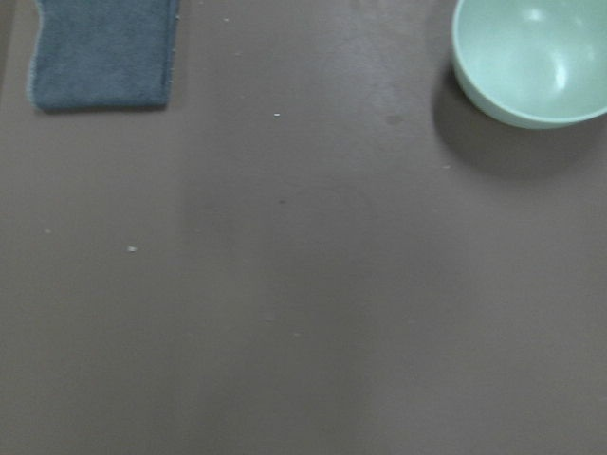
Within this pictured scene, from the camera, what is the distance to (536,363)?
0.315m

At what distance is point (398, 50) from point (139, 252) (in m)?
0.271

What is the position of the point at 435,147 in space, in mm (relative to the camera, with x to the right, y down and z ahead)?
(104, -62, 347)

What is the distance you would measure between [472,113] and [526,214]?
3.54 inches

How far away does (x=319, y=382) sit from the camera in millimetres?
328

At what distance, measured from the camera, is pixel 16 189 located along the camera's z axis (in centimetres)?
37.9

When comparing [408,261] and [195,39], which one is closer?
[408,261]

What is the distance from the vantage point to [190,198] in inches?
14.25

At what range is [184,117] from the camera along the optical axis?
37.4cm

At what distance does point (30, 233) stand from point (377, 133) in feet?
0.994

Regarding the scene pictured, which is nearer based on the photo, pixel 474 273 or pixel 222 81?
pixel 474 273

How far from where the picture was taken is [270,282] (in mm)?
344

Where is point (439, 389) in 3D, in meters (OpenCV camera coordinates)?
(0.098, 0.119, 0.319)

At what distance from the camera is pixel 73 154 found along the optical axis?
14.92 inches

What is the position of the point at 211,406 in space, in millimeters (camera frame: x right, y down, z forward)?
(-71, 137, 333)

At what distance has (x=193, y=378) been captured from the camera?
338 mm

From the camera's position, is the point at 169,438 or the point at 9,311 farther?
the point at 9,311

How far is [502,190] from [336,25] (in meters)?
0.194

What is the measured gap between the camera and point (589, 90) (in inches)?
12.60

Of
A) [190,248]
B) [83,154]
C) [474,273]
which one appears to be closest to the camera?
[474,273]

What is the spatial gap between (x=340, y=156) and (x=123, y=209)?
0.185m

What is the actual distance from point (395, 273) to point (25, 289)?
0.303 metres

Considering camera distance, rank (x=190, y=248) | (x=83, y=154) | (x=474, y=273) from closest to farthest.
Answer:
(x=474, y=273) < (x=190, y=248) < (x=83, y=154)
